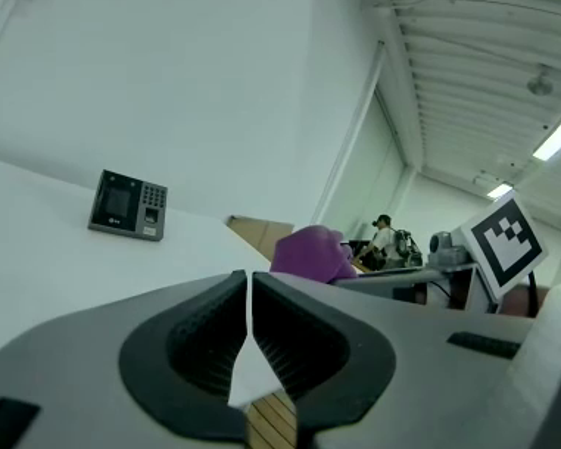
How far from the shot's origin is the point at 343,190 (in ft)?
8.414

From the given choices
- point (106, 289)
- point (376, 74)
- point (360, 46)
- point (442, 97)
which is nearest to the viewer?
point (106, 289)

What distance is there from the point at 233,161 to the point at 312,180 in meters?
0.803

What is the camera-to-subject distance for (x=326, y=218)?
8.231 ft

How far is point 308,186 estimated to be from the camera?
5.336 ft

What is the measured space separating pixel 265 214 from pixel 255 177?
29.4 cm

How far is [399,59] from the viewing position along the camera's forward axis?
1729 millimetres

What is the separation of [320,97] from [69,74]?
1.309m

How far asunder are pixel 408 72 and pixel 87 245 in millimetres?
3068

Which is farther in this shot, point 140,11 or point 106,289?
point 140,11

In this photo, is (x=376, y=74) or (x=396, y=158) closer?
(x=376, y=74)

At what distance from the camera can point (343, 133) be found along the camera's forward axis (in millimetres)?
1715

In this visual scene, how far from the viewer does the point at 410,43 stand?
1644 millimetres

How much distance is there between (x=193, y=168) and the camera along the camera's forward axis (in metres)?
0.840

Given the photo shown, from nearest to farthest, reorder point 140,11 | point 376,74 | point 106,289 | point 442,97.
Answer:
point 106,289
point 140,11
point 376,74
point 442,97

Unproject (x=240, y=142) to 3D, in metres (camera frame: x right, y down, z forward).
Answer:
(-0.180, -0.378, 0.959)

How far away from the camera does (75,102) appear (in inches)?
16.24

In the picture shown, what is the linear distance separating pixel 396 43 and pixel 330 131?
1216 mm

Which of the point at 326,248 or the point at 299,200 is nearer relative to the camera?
the point at 326,248

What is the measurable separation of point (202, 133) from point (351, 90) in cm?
133.9

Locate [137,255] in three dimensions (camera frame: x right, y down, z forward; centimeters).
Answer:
(-27.1, 7.1, 38.4)

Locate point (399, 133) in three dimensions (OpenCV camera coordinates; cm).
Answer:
(207.3, -144.7, 339.4)

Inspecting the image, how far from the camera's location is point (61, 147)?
17.42 inches
